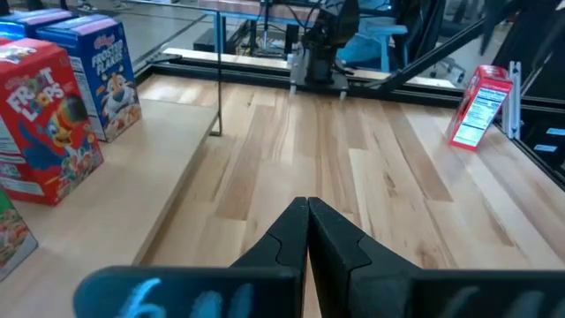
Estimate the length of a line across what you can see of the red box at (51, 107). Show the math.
Physical size ≈ 13.8 cm
Edge pixels: (51, 43), (51, 204)
Size in the image = 204 - 43 = 161 px
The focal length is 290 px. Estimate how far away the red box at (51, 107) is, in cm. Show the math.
Depth = focal length * physical size / size in the image = 290 * 13.8 / 161 = 24.9 cm
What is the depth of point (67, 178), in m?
0.27
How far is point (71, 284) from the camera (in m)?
0.20
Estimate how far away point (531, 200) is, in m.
0.40
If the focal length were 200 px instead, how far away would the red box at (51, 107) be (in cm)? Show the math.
Depth = focal length * physical size / size in the image = 200 * 13.8 / 161 = 17.1 cm
